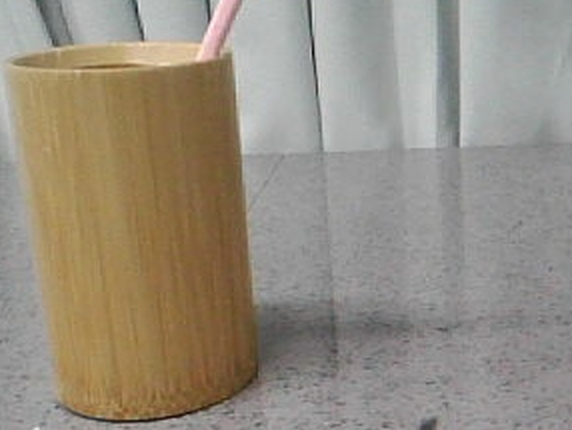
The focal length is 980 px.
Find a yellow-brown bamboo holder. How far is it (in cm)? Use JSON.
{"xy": [125, 123], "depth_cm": 33.1}
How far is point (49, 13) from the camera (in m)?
0.746
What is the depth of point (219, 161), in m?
0.357
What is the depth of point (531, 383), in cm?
38.4
